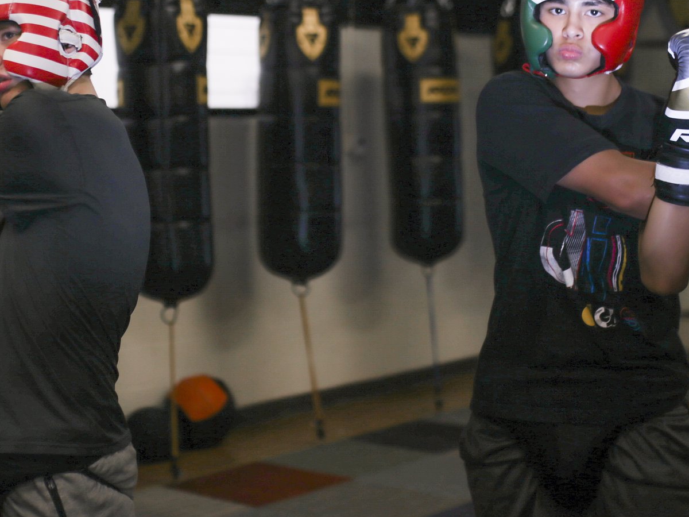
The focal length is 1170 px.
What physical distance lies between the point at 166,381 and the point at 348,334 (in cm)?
123

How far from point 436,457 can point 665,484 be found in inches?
122

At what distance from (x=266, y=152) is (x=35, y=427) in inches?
130

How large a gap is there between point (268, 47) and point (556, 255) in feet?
10.5

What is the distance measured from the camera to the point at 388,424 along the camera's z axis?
5582 millimetres

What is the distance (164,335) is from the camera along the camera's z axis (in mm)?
5155

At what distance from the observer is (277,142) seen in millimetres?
4899

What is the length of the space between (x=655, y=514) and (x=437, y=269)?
4.79 metres

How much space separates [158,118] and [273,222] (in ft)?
2.85

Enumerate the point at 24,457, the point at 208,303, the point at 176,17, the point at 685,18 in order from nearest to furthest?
the point at 24,457
the point at 176,17
the point at 208,303
the point at 685,18

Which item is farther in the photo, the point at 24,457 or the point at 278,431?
the point at 278,431

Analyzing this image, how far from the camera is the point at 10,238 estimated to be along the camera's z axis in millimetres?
1759

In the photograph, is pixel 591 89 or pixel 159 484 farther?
pixel 159 484

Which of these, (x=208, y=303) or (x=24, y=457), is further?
(x=208, y=303)

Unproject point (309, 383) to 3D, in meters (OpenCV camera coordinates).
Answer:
(-0.18, 0.63, 5.93)

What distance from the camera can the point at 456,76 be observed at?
5.32 m

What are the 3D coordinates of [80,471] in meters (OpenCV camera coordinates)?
(-0.40, 0.32, 1.76)

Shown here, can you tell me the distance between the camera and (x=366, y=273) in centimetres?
621

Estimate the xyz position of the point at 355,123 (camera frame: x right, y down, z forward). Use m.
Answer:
(0.05, -0.71, 6.11)

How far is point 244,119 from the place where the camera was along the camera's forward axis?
5491 mm

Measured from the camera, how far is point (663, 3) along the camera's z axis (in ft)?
24.0

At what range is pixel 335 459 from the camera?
16.2 feet

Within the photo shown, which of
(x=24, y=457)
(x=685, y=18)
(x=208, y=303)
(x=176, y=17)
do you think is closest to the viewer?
(x=24, y=457)
